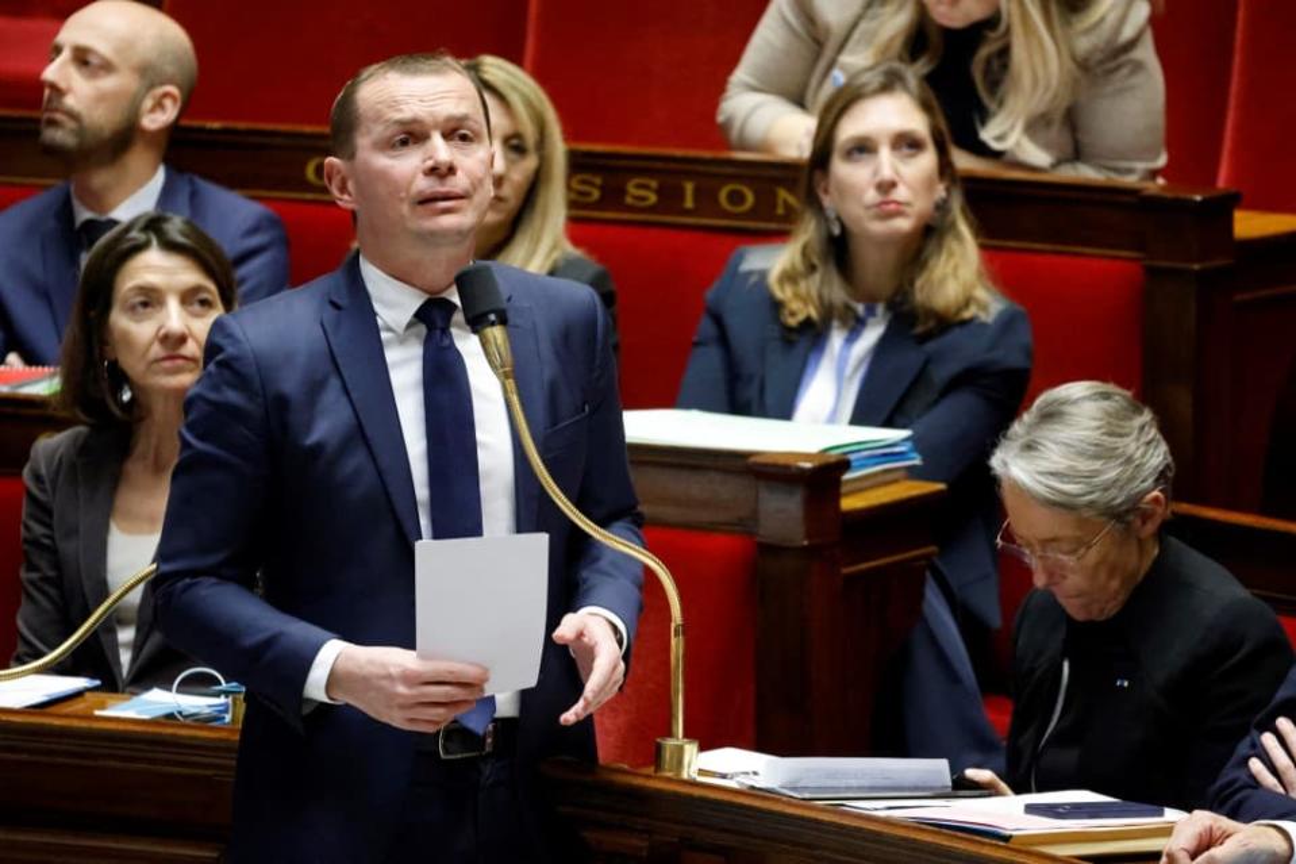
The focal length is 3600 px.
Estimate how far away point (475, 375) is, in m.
3.679
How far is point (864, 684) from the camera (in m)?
4.672
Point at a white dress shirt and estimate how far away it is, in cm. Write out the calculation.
Pixel: (414, 434)
Opposite edges: (422, 292), (495, 714)
Apparent size = sqrt((495 - 422)**2 + (714 - 292)**2) = 428 px
True size ~ 43.6 cm
Distance from the camera = focal length * true size / apparent size = 3600 * 43.6 / 428 = 366.7 cm
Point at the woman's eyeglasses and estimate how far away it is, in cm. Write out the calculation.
Pixel: (1048, 557)
Opposite edges: (995, 545), (1096, 545)
Apparent size = 1096 - 995 = 101 px
True size ~ 11.9 cm
Distance from the camera = focal length * true size / apparent size = 3600 * 11.9 / 101 = 424.2 cm
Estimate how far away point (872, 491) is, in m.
4.755
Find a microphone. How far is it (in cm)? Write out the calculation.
Pixel: (503, 364)
Opposite edges: (466, 267), (693, 774)
Apparent size = sqrt((693 - 466)**2 + (774 - 267)**2) = 555 px
True size ~ 54.7 cm
Distance from the camera = focal length * true size / apparent size = 3600 * 54.7 / 555 = 354.8 cm
